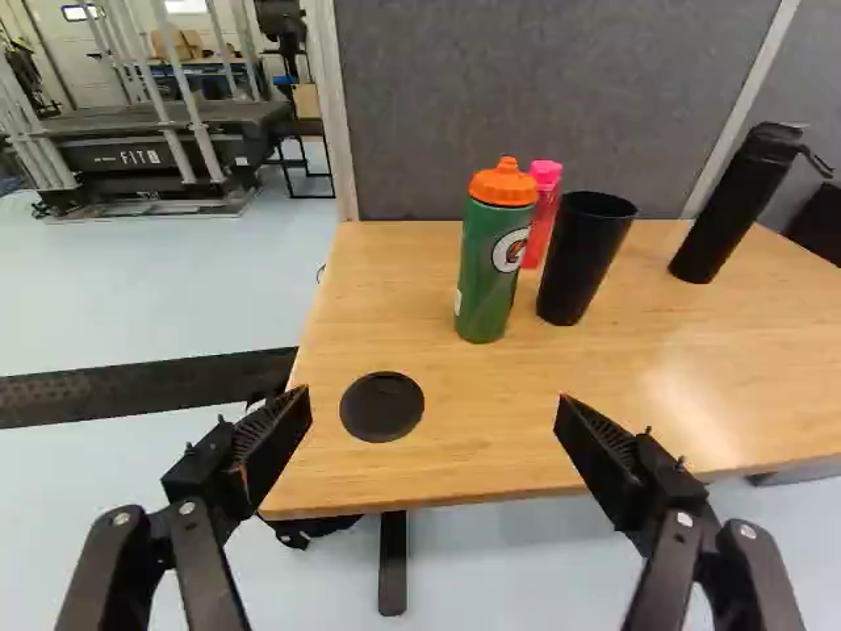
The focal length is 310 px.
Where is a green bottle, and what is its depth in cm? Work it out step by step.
Position in the image: (486, 281)
Opposite edges: (483, 342), (506, 158)
Size in pixels = √((506 − 483)² + (342 − 158)²) = 185 px
True size ≈ 21.7 cm
Depth = focal length × true size ÷ size in pixels = 310 × 21.7 ÷ 185 = 36.4 cm
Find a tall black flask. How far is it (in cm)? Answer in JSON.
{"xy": [736, 203], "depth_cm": 47.2}
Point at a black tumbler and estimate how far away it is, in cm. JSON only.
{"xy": [585, 257], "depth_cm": 38.1}
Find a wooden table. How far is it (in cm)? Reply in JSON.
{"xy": [460, 460], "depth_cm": 30.4}
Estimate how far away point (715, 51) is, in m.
0.583
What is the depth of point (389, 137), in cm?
63.0
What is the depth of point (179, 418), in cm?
109.8
